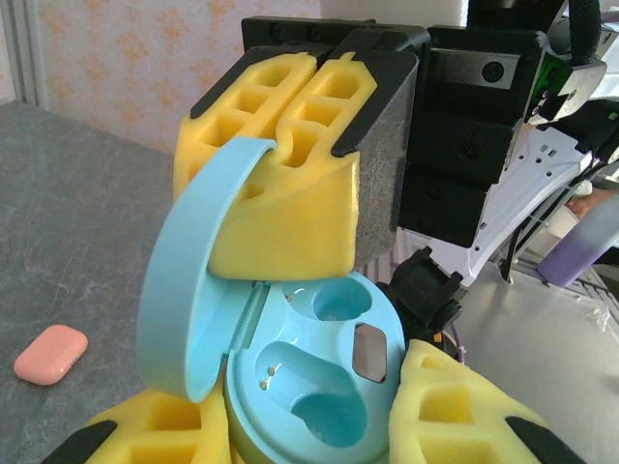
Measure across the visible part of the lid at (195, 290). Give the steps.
Real size ~ 5.0 cm
Opposite edges: (162, 391), (246, 139)
Apparent size = sqrt((246 - 162)**2 + (391 - 139)**2) = 266 px
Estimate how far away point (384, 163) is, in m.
0.095
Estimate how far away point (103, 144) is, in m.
0.696
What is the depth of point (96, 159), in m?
0.657
